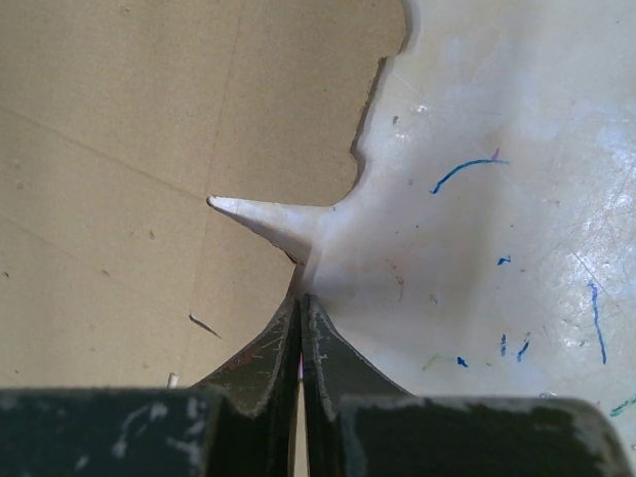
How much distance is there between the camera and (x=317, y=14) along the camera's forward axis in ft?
0.40

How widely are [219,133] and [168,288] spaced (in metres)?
0.07

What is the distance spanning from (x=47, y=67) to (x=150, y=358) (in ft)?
0.40

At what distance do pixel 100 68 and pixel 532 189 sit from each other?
0.15 meters

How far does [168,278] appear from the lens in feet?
0.56

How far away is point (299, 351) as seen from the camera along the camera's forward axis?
0.10 meters

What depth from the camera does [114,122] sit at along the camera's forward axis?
158mm

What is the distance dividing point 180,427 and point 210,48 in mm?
130

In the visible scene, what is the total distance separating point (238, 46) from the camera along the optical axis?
13.4 centimetres

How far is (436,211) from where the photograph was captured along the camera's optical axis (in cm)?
12.7

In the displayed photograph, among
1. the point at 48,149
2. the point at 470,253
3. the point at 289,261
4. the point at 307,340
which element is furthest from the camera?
the point at 48,149

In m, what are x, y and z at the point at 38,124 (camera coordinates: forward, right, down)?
(0.172, -0.110, -0.045)

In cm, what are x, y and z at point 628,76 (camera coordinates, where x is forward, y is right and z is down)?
(10.2, 7.1, -3.7)

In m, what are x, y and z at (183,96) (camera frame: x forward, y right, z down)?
(0.145, -0.044, -0.047)

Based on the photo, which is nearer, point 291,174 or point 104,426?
point 104,426

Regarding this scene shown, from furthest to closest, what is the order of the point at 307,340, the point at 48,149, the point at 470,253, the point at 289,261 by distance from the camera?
the point at 48,149 > the point at 289,261 > the point at 470,253 > the point at 307,340

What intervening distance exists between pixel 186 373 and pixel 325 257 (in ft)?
0.28

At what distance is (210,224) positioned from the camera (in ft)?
0.51

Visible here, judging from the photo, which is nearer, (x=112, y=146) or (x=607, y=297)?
(x=607, y=297)

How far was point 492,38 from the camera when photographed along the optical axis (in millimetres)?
110

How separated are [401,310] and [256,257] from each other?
0.05m

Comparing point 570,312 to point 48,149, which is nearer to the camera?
point 570,312

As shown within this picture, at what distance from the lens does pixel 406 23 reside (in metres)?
0.12
